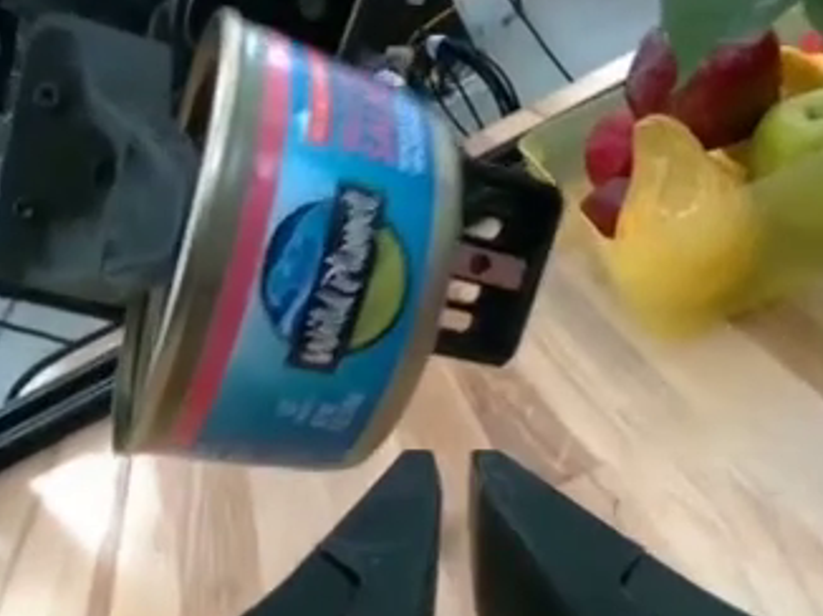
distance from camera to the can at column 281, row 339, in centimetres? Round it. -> Looks like 13 cm.
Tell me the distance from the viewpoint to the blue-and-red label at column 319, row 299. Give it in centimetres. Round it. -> 13 cm from the camera.
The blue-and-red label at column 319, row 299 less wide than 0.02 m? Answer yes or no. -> no
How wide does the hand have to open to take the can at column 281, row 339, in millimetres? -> I'd put it at 44 mm.
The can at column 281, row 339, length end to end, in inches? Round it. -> around 3 in
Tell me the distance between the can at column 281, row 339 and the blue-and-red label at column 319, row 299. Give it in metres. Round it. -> About 0.01 m, straight-line.
